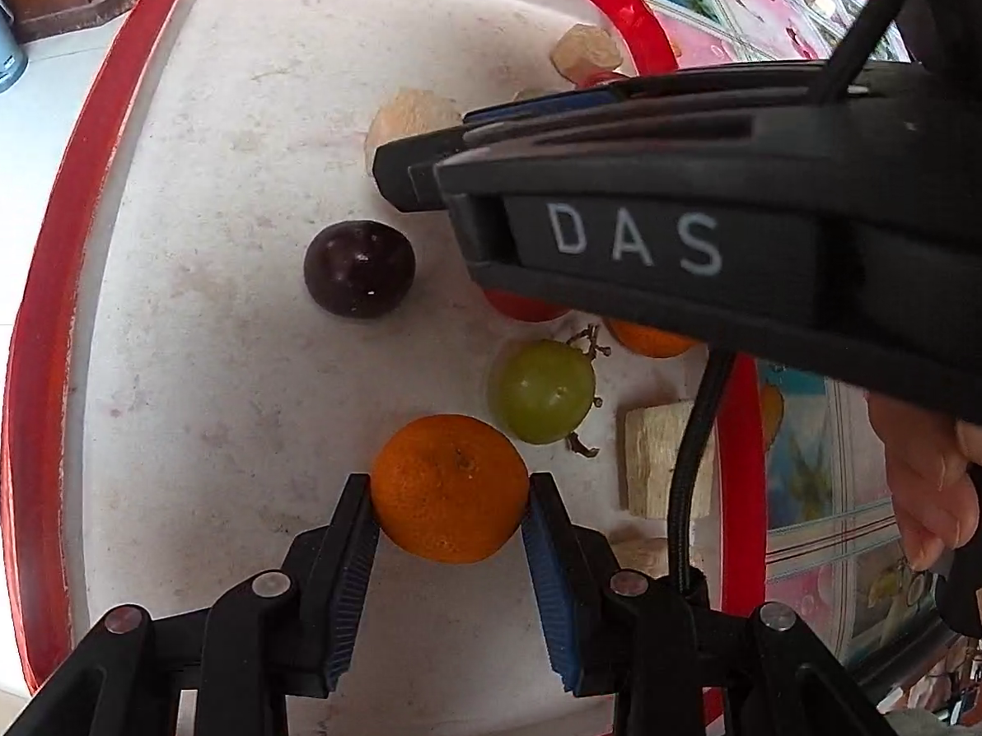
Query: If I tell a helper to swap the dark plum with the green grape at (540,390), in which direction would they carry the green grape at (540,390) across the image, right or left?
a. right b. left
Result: b.
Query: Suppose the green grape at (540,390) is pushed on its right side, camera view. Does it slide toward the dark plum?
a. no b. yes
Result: b.
